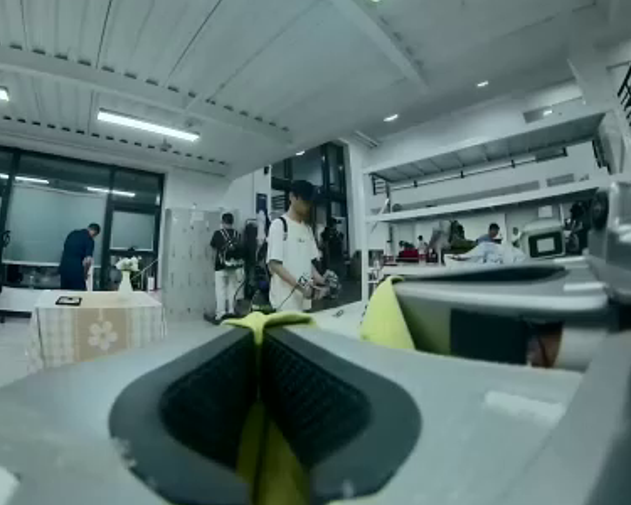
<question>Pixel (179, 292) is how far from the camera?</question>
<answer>about 371.9 cm</answer>
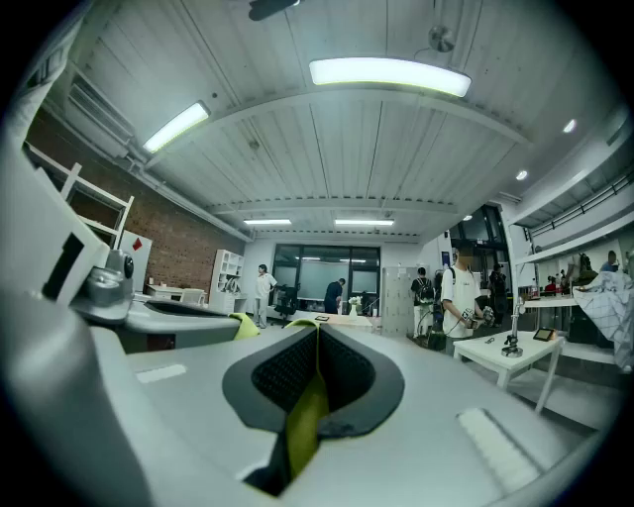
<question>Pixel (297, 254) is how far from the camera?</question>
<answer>about 505.0 cm</answer>
